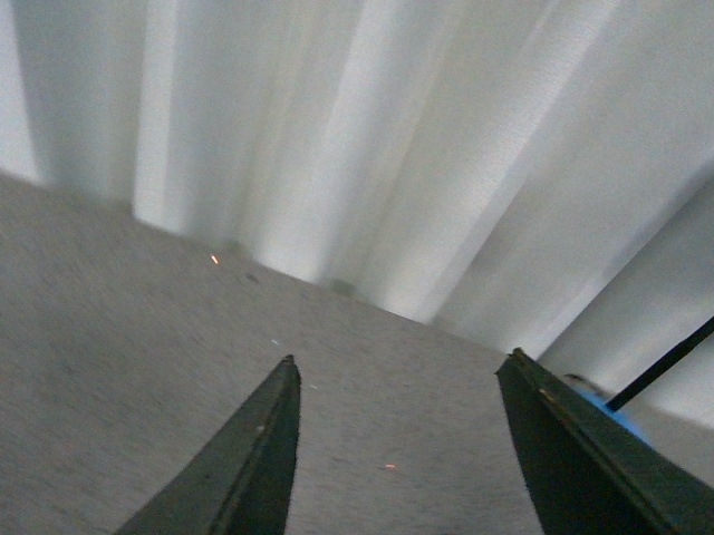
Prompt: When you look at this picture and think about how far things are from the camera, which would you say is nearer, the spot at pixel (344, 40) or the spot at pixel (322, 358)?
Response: spot at pixel (344, 40)

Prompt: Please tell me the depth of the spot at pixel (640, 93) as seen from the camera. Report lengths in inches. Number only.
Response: 15.0

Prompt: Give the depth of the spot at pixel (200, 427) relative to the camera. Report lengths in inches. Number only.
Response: 12.9

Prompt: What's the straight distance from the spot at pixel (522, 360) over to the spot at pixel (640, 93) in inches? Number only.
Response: 15.6

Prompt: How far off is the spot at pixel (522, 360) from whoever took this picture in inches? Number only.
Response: 3.7

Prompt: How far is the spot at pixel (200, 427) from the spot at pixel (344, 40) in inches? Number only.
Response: 12.6

